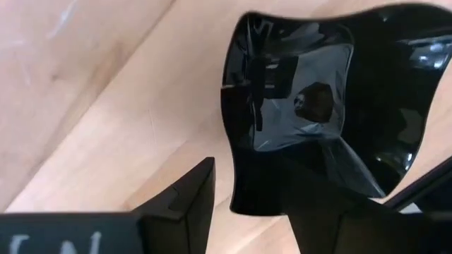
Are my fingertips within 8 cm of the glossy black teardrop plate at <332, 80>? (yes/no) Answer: yes
